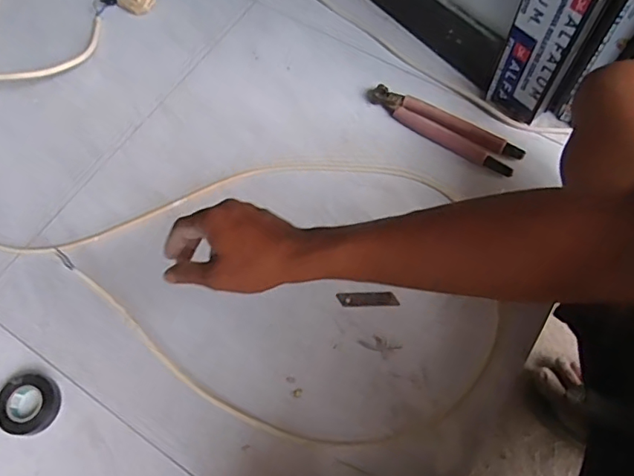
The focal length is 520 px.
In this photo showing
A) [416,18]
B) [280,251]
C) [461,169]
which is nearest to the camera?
[280,251]

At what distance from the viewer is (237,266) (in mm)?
436

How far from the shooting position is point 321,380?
1.953 ft

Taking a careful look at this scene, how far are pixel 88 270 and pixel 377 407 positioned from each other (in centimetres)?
39.0

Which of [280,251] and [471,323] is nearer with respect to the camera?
[280,251]

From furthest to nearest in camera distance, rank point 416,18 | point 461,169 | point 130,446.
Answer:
1. point 416,18
2. point 461,169
3. point 130,446

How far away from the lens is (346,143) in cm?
72.2

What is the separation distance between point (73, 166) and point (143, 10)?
11.74 inches

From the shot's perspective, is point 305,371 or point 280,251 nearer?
point 280,251

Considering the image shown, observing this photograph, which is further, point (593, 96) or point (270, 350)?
point (270, 350)

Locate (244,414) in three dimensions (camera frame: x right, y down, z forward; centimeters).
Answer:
(-8.0, 19.5, 57.3)

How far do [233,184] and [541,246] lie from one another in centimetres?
44.0

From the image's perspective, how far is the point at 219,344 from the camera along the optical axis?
0.616 meters

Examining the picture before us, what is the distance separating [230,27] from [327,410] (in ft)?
1.962

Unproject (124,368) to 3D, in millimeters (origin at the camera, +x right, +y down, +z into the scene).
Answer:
(-225, 152, 605)

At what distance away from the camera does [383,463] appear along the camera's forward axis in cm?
55.5

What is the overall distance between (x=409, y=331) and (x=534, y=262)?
26.6cm

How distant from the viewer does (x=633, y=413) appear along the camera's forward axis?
0.402m

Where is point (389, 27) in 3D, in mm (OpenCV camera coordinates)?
(114, -329, 811)

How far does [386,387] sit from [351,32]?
539mm

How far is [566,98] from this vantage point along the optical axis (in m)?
0.699

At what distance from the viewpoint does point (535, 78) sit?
65.1 cm

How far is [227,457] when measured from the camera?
56.5 cm
